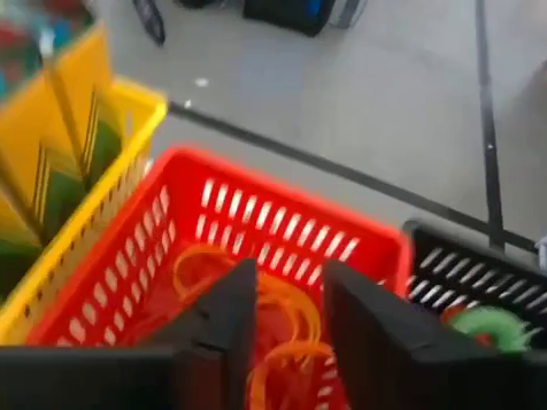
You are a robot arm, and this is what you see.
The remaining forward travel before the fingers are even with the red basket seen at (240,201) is 7 cm.
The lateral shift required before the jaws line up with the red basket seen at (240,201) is 2 cm to the left.
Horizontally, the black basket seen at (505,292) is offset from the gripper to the right.
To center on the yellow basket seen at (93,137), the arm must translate left.
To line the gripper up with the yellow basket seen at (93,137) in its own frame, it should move 8 cm to the left and 3 cm up.
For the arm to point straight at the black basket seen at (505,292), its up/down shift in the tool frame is 4 cm down.
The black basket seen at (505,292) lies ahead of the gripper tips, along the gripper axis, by 6 cm.
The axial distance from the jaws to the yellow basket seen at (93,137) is 6 cm.
